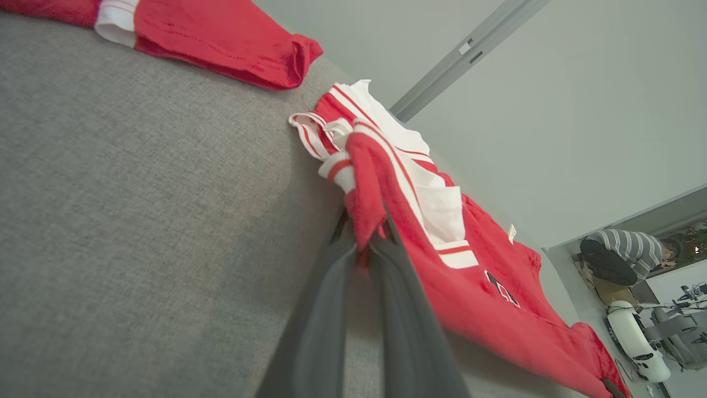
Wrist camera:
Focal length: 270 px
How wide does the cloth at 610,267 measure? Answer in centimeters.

About 24.8 centimeters across.

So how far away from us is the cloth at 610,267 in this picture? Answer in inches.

That's 86.5 inches.

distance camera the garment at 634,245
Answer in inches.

I'd say 83.6 inches.

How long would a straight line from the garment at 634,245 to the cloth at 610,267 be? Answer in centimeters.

About 25.8 centimeters.

